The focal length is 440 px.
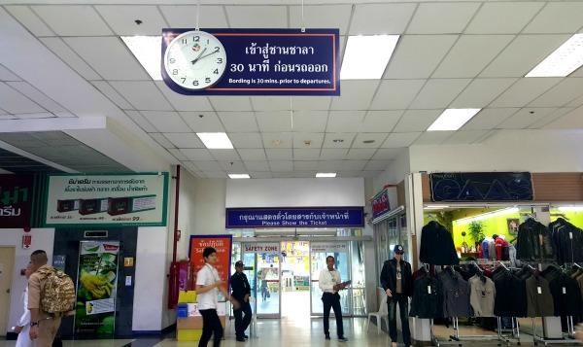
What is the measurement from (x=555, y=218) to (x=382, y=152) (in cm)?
323

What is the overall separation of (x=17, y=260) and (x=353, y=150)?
6906mm

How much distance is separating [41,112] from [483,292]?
23.2ft

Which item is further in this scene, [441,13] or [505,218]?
[505,218]

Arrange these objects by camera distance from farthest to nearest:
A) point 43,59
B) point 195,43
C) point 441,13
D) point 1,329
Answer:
point 1,329, point 43,59, point 441,13, point 195,43

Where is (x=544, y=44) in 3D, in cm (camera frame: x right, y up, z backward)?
(253, 129, -437)

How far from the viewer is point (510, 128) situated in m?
7.23

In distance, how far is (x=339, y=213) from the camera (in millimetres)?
11039

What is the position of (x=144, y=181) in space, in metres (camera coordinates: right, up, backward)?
(-2.99, -0.16, -8.87)

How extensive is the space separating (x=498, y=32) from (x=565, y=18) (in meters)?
0.55

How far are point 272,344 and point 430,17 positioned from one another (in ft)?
18.5

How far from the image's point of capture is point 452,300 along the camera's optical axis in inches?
267

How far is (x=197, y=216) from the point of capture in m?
11.1

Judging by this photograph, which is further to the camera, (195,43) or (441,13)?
(441,13)

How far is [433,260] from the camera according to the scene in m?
6.93

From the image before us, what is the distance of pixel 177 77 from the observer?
10.0ft

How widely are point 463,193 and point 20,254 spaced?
332 inches

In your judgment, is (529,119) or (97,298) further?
(97,298)

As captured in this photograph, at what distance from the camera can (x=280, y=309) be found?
1073 centimetres

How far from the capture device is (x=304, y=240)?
11.1 m

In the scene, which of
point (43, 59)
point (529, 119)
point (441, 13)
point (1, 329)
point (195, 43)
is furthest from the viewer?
point (1, 329)

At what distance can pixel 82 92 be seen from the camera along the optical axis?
5.36 metres

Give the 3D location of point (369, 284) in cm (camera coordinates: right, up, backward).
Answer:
(194, -275, -1084)
